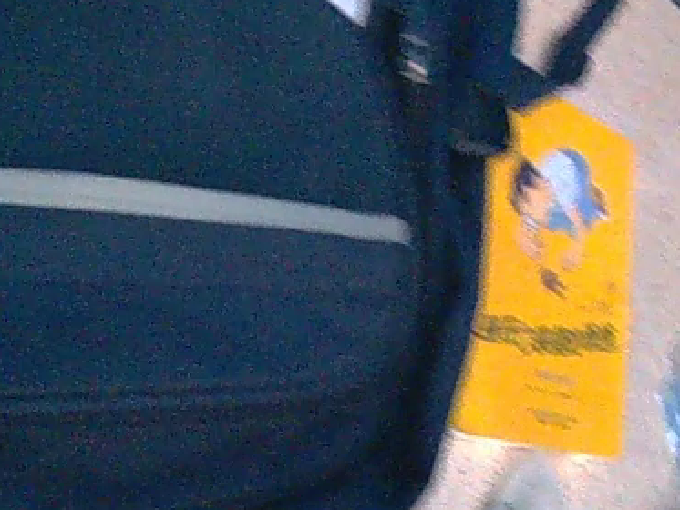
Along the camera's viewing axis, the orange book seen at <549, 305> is 41 cm out.
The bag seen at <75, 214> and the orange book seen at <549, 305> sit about 29 cm from each other.
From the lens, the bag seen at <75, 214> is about 19 cm away.
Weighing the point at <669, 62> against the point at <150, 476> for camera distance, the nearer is the point at <150, 476>.
